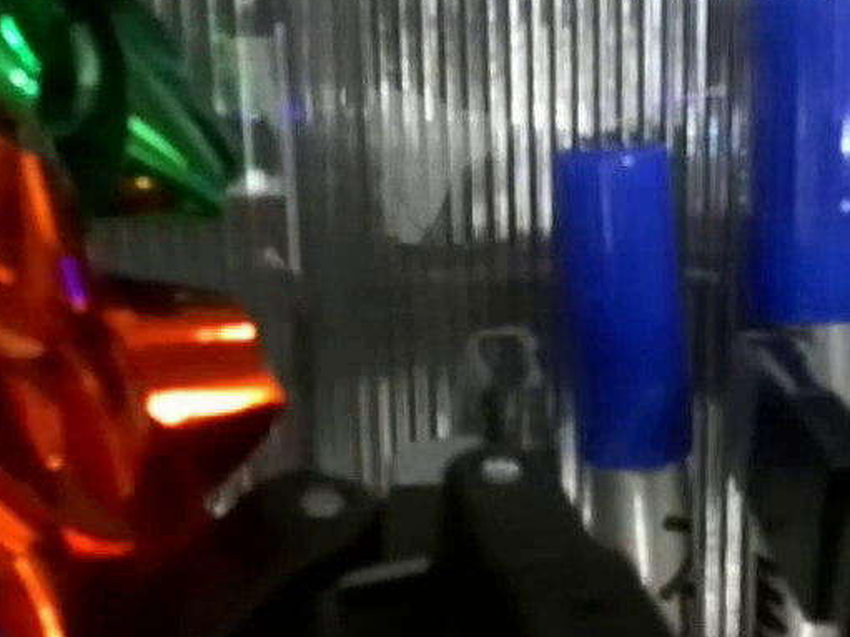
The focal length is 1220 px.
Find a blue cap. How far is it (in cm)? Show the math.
Location: (616, 222)
Endpoints: (608, 147), (635, 467)
Size in the image = √((635 - 608)² + (467 - 147)²) = 321 px
Actual size ≈ 4.5 cm
Distance = focal length × actual size / size in the image = 1220 × 4.5 / 321 = 17.1 cm
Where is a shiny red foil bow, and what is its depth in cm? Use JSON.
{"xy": [39, 401], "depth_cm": 11.4}
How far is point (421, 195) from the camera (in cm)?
17.8
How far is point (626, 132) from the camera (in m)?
0.176
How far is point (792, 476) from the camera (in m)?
0.151
